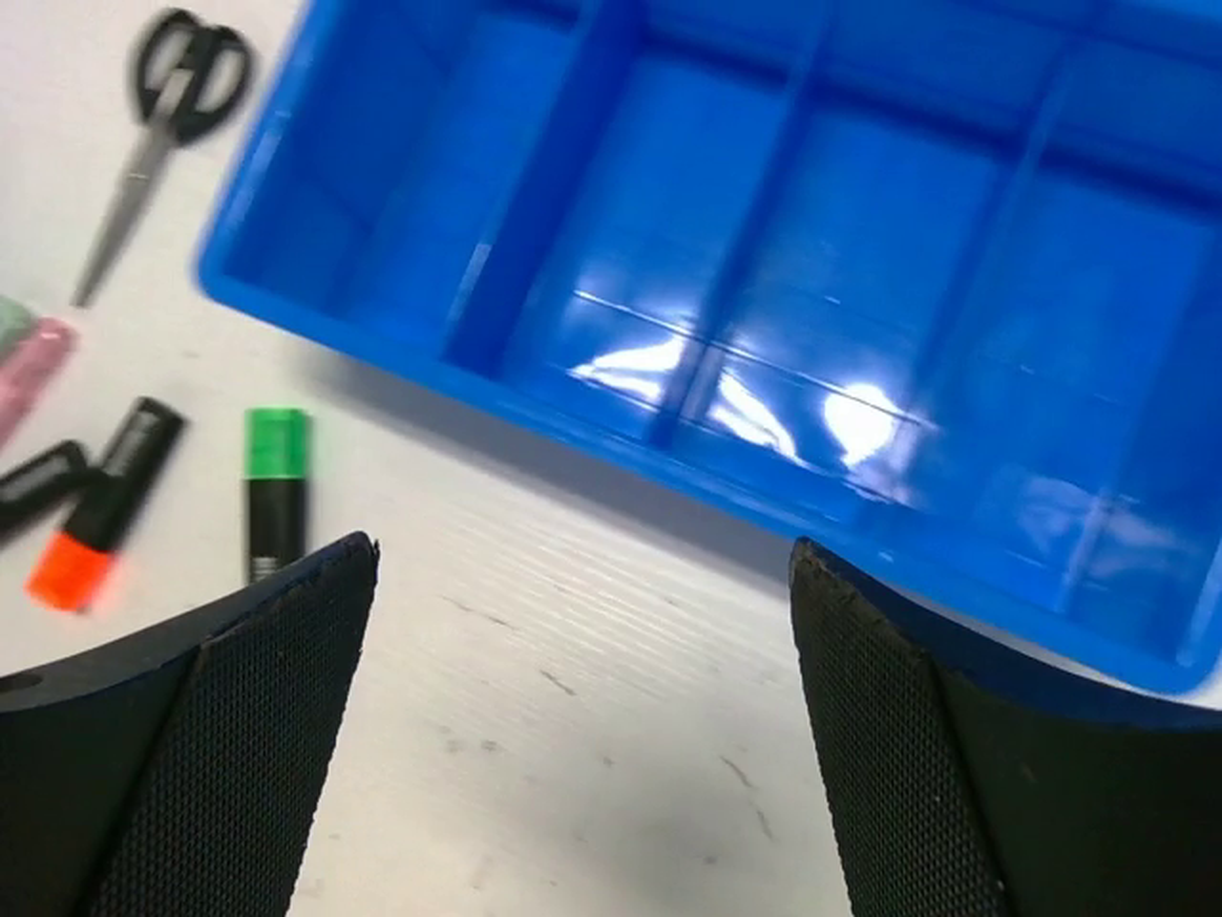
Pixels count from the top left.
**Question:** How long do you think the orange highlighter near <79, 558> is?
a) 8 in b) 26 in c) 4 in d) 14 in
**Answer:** c

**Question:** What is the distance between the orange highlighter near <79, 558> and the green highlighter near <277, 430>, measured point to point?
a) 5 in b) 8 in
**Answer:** a

